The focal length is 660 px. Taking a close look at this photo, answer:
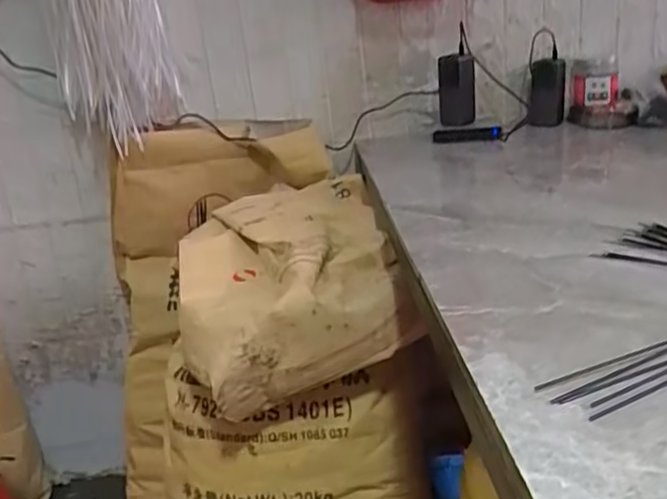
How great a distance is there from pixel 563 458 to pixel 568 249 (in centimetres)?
38.4

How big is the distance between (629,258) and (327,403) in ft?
1.657

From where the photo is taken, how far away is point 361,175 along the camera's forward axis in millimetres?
1319

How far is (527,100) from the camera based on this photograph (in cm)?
136.8

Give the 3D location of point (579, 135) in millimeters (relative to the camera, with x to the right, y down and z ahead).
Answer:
(499, -232, 1339)

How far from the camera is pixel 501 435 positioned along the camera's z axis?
1.523 ft

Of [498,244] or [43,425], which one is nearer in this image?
[498,244]

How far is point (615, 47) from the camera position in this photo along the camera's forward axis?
4.401 ft

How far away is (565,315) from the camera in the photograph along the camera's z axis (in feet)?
2.010

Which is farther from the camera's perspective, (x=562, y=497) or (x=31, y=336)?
(x=31, y=336)

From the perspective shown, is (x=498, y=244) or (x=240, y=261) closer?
(x=498, y=244)

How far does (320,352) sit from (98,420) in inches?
42.93

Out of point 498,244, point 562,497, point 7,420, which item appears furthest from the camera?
point 7,420

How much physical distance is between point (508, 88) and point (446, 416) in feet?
2.868

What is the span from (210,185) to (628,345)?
1117 millimetres

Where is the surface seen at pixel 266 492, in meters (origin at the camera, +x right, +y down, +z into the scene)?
(-0.106, 0.384, 1.043)

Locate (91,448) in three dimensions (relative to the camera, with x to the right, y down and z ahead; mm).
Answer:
(-663, 545, 1807)

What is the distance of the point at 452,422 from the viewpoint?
1763 mm

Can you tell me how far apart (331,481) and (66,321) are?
94.3 cm

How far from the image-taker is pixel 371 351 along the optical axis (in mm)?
936

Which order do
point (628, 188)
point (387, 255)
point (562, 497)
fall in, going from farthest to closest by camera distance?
point (628, 188)
point (387, 255)
point (562, 497)

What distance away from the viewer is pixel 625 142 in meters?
1.267

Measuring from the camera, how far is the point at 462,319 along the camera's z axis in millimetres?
620
